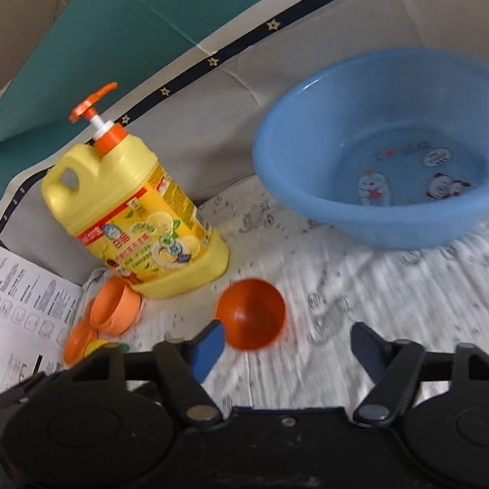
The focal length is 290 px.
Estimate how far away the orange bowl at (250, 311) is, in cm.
26.1
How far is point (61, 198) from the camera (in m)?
0.27
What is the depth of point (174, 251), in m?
0.30
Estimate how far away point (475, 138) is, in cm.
25.8
